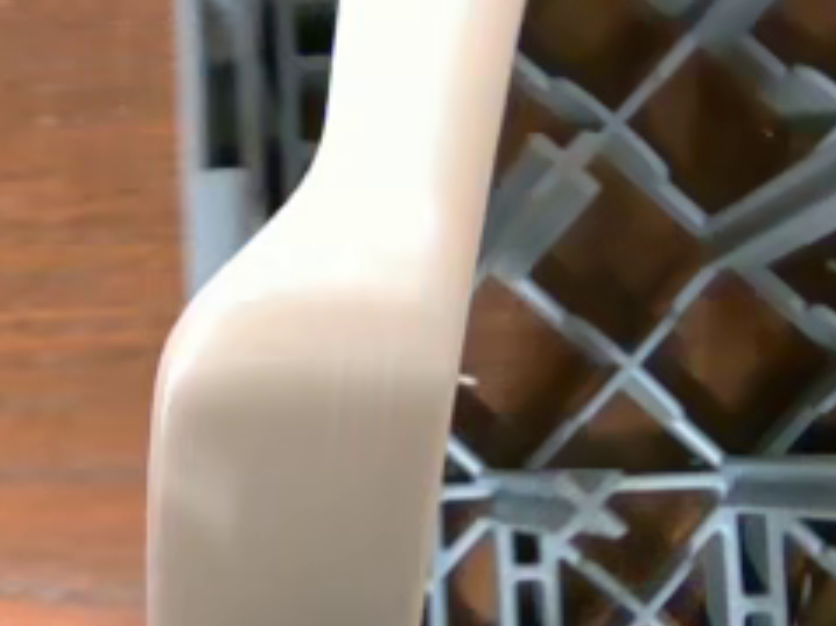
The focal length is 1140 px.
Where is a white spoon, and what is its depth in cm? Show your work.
Location: (302, 396)
Opposite edges: (160, 390), (440, 432)
Apparent size = sqrt((440 - 160)**2 + (432 - 390)**2) = 283 px
Real size ~ 2.2 cm
Distance from the camera = focal length * real size / apparent size = 1140 * 2.2 / 283 = 8.9 cm
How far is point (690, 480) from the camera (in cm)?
24.7
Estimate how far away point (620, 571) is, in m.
0.25
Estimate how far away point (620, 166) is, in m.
0.26
